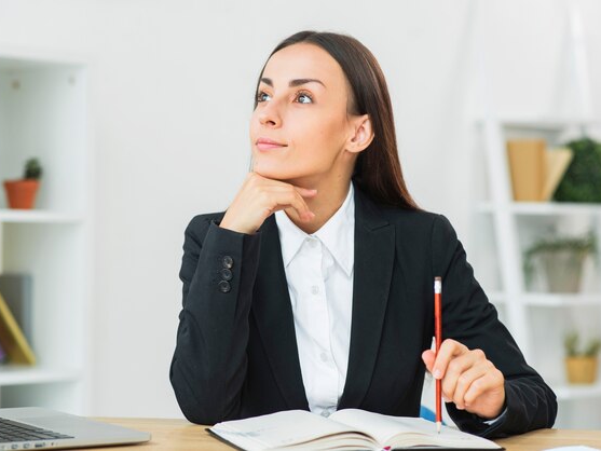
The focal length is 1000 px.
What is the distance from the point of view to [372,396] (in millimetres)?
1769

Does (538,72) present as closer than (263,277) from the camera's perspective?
No

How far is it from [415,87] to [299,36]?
1.78m

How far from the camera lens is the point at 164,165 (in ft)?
10.4

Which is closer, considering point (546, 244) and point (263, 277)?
point (263, 277)

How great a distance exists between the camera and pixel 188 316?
1.65 metres

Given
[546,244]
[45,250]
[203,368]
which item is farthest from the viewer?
[546,244]

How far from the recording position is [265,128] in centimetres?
179

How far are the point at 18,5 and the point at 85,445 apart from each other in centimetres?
192

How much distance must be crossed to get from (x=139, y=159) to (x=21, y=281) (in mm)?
611

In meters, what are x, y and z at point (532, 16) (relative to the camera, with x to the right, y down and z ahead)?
(0.92, -0.83, 4.01)

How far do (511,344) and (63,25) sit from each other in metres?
1.80

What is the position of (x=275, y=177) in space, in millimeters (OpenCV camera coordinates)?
(-45, -86, 1801)

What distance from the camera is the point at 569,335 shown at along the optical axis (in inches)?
153

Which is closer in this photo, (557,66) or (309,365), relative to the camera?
(309,365)

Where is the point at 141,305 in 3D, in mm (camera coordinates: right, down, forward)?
(-498, 252, 3140)

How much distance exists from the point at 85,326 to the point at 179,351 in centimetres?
105

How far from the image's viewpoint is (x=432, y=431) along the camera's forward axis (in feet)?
4.53

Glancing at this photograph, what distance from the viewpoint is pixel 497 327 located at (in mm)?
1822

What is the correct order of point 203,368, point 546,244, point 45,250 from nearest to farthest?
point 203,368 < point 45,250 < point 546,244

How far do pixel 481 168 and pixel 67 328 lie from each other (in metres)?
1.82

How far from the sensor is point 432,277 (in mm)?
1892

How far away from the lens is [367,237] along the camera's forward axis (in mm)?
1892
